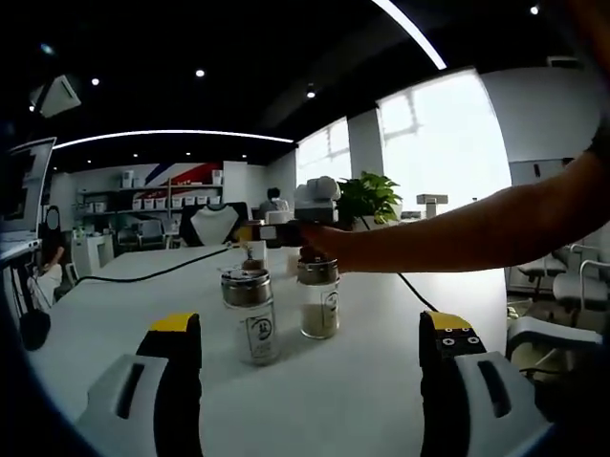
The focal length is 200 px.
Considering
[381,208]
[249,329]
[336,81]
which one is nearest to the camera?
[249,329]

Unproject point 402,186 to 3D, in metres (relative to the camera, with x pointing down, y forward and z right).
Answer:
(-0.559, 2.434, 1.299)

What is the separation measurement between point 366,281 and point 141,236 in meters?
4.412

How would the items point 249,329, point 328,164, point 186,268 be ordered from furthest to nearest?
point 328,164
point 186,268
point 249,329

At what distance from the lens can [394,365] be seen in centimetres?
13.6

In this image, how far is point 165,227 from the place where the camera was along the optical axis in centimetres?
378.7

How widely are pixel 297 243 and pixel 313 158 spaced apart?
13.069 feet

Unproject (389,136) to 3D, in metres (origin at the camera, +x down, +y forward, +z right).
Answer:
(-1.329, 2.487, 1.207)

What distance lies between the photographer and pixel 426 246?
0.193 meters

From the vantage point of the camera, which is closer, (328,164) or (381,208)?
(381,208)

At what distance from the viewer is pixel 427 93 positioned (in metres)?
1.831

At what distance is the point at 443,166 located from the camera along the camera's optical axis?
1.902 meters

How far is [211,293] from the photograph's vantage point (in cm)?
33.8

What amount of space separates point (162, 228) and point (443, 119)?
17.394 ft

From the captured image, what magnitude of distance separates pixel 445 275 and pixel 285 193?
4.735 meters

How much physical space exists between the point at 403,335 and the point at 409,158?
2.665m

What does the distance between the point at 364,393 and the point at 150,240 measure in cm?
443.2

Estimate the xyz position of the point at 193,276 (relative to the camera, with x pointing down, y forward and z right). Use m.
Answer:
(0.120, 0.435, -0.278)

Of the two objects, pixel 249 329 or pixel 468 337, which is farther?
pixel 249 329

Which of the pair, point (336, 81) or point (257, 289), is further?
point (336, 81)

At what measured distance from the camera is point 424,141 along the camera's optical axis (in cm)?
206.5

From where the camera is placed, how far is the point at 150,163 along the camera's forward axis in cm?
382.9

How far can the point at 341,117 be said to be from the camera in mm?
3125
